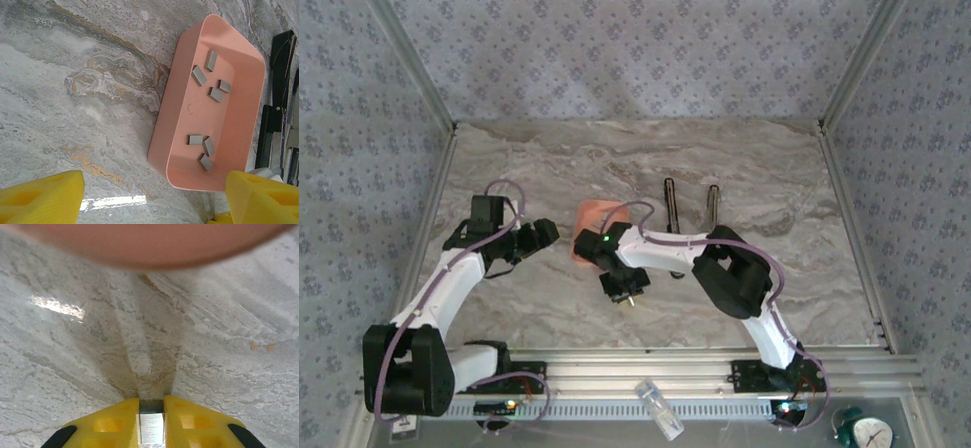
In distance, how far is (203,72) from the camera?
24.1 cm

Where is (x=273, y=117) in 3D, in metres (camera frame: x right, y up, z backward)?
(0.217, -0.009, -0.324)

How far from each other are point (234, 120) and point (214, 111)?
3.2 cm

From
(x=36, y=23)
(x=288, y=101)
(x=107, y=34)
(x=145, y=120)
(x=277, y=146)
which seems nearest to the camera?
(x=36, y=23)

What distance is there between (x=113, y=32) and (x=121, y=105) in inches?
2.78

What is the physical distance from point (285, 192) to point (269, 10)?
37.5cm

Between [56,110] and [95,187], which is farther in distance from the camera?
[95,187]

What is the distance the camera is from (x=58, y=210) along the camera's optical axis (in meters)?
0.071

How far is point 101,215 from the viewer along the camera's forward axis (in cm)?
17.9

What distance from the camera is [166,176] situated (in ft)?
0.541

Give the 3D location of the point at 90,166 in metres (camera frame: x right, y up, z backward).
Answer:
(-0.057, -0.051, -0.171)

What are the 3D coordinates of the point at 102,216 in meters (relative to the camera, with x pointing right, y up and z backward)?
(-0.049, -0.103, -0.180)

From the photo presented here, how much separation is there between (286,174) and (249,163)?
0.121m

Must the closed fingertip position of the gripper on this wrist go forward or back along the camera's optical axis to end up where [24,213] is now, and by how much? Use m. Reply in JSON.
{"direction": "back", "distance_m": 0.037}

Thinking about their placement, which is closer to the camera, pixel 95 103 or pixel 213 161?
pixel 95 103

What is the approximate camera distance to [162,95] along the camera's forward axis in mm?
211

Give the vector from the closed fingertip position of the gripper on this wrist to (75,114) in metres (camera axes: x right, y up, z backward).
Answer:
(-0.069, 0.033, -0.068)

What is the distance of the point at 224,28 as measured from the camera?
20.4 centimetres

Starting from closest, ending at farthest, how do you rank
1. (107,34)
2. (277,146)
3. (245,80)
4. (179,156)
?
(107,34) < (179,156) < (245,80) < (277,146)

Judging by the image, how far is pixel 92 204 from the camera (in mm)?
174

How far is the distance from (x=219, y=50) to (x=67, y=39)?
187 millimetres

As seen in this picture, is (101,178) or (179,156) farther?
(179,156)

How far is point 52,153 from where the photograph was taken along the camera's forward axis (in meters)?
0.153

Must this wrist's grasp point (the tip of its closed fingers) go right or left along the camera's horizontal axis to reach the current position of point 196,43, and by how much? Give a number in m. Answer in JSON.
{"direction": "right", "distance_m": 0.042}

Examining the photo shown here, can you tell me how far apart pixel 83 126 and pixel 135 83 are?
0.221 ft

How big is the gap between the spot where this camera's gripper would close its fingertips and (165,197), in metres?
0.148

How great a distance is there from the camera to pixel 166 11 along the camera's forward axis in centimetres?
20.7
